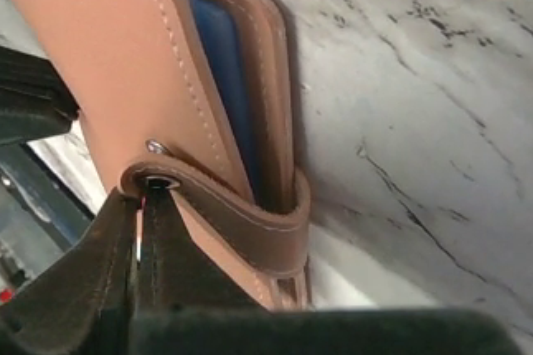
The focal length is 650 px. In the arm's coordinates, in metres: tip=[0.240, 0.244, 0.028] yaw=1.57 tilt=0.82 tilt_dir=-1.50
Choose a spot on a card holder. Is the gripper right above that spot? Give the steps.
Card holder: pixel (113, 17)
Going straight down, the gripper lands at: (211, 146)
Gap right in the image: about -0.009 m
Gap up in the image: about 0.050 m
Image right, in the arm's axes = (cos(yaw), sin(yaw)) = (cos(1.57), sin(1.57)) = (0.001, 1.000)
Image up, in the arm's axes = (-sin(yaw), cos(yaw)) = (-1.000, 0.001)
Move = gap right * image right + gap up * image up = -0.009 * (0.001, 1.000) + 0.050 * (-1.000, 0.001) = (-0.050, -0.009) m
Target = tip + move = (0.240, 0.244) + (-0.050, -0.009) = (0.190, 0.235) m
Distance to move = sqrt((-0.050)^2 + (-0.009)^2) = 0.051 m
Lined up (within 0.02 m)? 0.051 >= 0.02, so no
